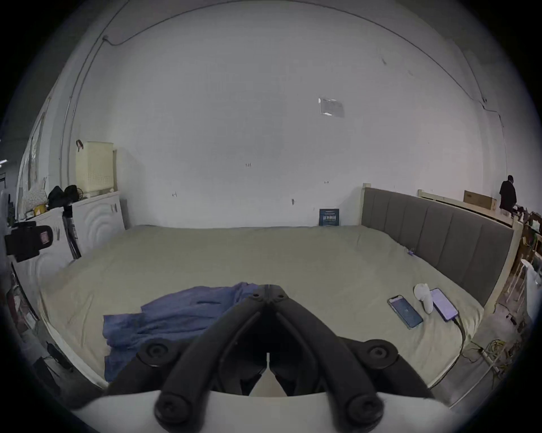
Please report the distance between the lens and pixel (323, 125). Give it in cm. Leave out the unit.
109.4

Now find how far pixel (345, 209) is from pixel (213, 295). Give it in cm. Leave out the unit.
120.7

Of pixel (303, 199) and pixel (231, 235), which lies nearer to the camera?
pixel (231, 235)

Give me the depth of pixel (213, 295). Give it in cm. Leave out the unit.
39.3

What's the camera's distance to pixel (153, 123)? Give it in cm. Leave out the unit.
100.2

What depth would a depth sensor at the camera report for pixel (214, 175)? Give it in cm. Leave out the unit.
115.7

